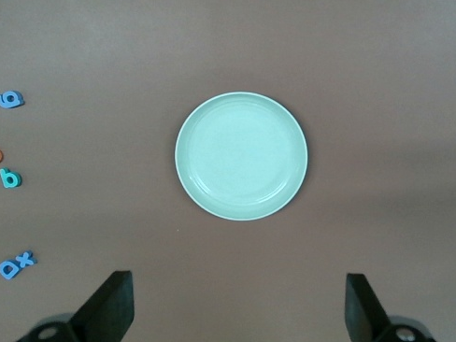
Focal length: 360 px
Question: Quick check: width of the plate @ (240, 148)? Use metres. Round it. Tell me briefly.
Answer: roughly 0.20 metres

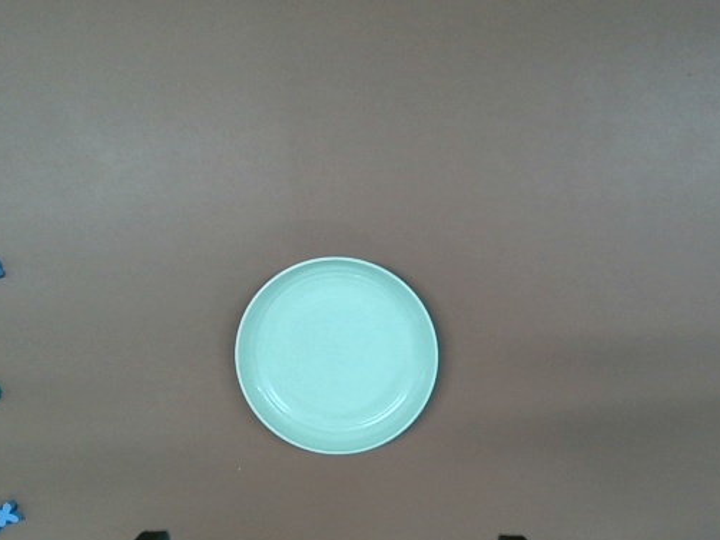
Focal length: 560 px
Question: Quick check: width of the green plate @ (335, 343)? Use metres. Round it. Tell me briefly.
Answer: roughly 0.20 metres

